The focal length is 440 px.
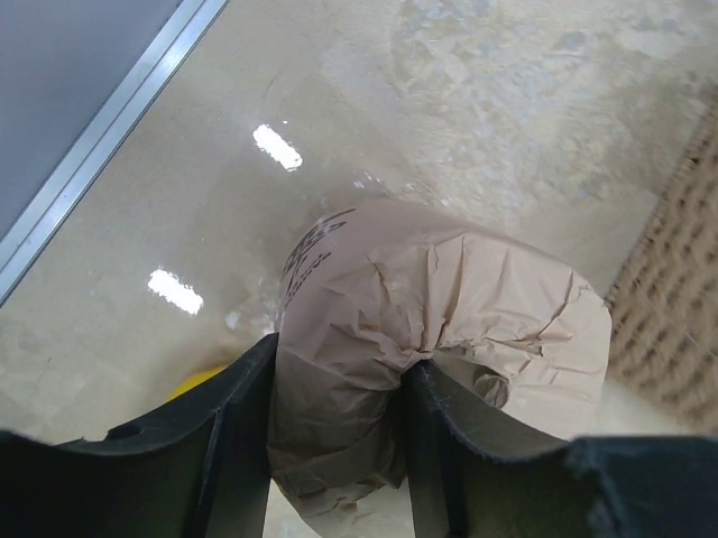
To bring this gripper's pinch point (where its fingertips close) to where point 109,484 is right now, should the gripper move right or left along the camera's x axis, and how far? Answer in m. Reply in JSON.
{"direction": "left", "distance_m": 0.020}

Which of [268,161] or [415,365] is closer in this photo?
[415,365]

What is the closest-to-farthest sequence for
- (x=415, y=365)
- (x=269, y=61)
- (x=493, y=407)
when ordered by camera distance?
1. (x=493, y=407)
2. (x=415, y=365)
3. (x=269, y=61)

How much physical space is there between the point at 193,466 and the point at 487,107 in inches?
10.68

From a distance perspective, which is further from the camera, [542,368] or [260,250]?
[260,250]

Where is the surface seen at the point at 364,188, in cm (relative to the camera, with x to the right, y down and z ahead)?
(-0.1, -5.2, 27.2)

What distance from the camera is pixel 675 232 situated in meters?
0.29

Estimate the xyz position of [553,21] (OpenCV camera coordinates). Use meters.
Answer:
(0.119, -0.159, 0.274)

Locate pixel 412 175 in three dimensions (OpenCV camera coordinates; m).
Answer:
(0.029, -0.061, 0.276)

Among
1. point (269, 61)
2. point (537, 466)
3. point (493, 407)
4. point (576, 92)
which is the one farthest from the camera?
point (576, 92)

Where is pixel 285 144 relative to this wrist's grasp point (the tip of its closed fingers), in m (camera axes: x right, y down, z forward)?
(-0.040, -0.101, 0.111)

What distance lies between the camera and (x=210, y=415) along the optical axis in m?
0.08

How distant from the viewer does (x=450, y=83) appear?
0.27 meters

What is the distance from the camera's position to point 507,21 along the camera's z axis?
269 mm

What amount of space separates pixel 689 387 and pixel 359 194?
215 mm

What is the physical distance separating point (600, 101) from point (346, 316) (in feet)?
0.90

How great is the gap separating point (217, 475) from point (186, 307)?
0.690ft

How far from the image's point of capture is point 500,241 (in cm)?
11.5

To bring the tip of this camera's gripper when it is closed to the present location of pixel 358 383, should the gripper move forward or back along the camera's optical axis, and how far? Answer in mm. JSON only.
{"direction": "back", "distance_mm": 41}

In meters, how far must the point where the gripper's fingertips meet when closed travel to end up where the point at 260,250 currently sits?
0.14

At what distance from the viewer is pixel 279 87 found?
253 mm

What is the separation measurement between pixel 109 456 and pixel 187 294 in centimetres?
23.7

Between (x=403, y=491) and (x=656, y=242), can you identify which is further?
(x=656, y=242)

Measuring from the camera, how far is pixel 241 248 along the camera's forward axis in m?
0.27

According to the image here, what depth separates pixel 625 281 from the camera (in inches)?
12.11

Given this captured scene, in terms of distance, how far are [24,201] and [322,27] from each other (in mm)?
192

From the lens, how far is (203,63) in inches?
9.58
